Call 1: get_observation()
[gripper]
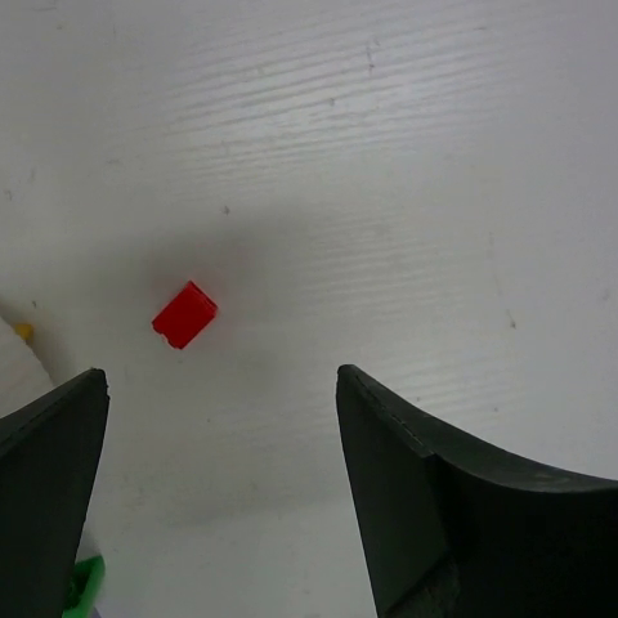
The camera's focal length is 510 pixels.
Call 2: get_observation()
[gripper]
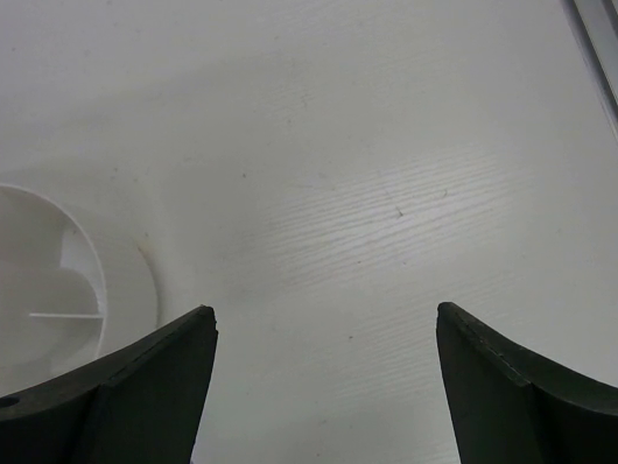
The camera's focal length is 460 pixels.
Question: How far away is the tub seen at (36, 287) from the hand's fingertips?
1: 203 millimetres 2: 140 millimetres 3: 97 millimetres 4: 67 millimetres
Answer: 1

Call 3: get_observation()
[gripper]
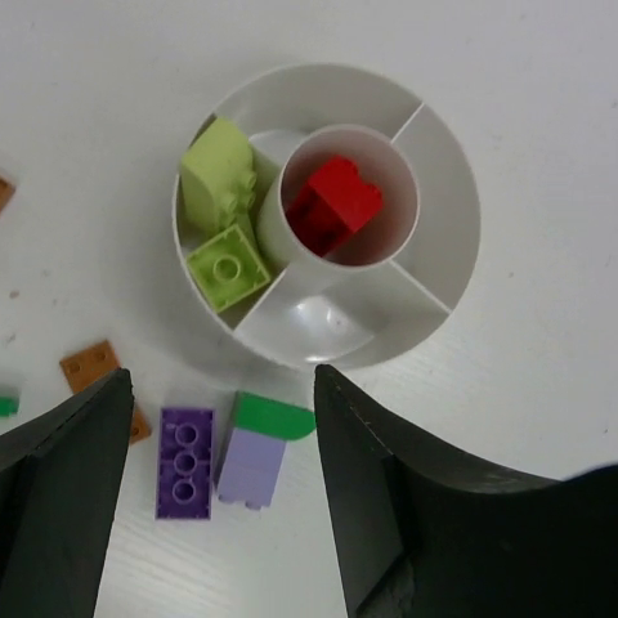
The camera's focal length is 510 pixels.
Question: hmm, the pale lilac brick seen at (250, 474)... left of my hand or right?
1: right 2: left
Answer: 1

